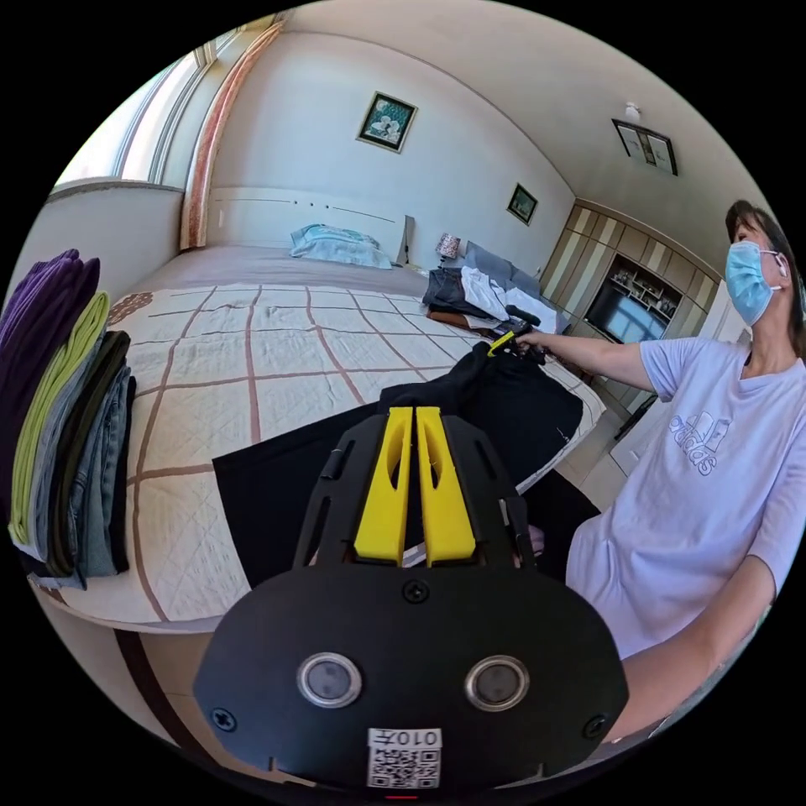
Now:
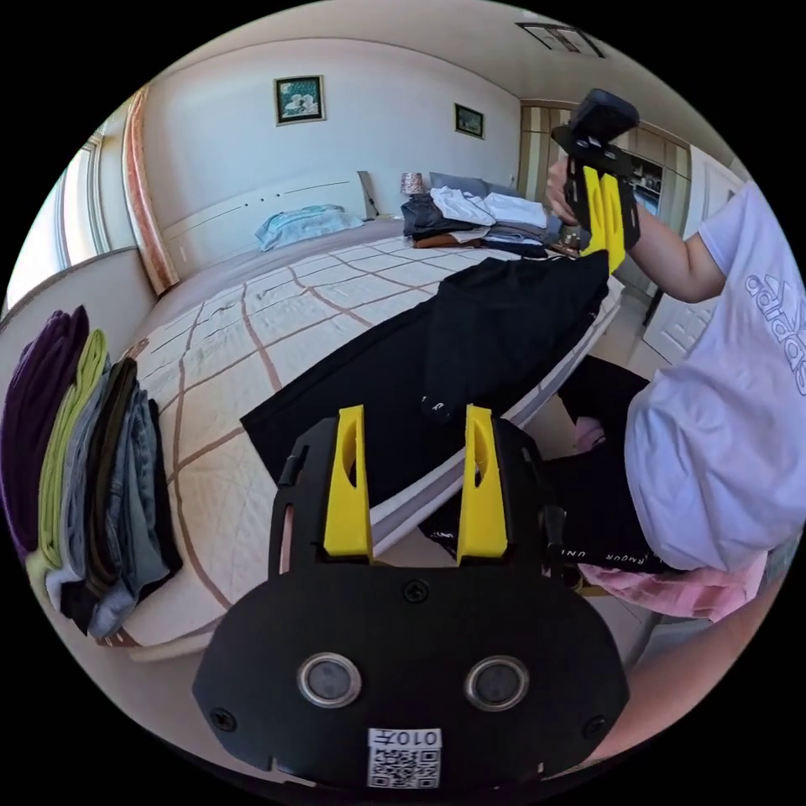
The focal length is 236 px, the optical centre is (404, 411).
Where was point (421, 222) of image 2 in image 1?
[442, 296]
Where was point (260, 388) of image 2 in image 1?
[239, 429]
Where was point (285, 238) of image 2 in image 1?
[316, 252]
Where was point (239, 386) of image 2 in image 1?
[220, 415]
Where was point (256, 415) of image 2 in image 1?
[227, 461]
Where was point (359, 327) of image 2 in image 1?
[350, 400]
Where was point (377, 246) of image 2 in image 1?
[394, 301]
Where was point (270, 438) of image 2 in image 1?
[237, 489]
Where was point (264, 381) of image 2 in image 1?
[244, 422]
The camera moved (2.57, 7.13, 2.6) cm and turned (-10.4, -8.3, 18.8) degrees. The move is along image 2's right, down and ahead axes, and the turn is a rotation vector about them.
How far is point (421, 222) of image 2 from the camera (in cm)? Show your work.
Match in image 1: (442, 296)
Lens distortion: too large to triangulate
Depth by eye ≈ 76.9 cm
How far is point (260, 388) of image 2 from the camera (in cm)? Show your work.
Match in image 1: (239, 429)
Lens distortion: too large to triangulate
Depth by eye ≈ 30.4 cm
